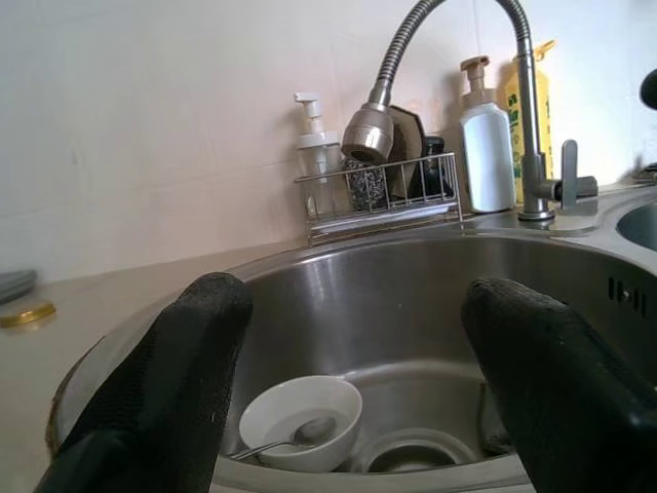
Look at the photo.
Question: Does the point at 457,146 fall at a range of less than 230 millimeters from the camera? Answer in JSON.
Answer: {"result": false}

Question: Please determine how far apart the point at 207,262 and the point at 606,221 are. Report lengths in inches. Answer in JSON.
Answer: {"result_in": 18.5}

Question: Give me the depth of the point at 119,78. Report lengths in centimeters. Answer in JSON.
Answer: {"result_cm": 55.8}

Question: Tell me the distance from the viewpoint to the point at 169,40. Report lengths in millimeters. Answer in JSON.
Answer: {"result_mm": 547}

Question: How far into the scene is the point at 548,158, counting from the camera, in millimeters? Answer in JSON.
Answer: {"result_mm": 522}

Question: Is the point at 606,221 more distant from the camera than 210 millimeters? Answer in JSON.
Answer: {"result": true}

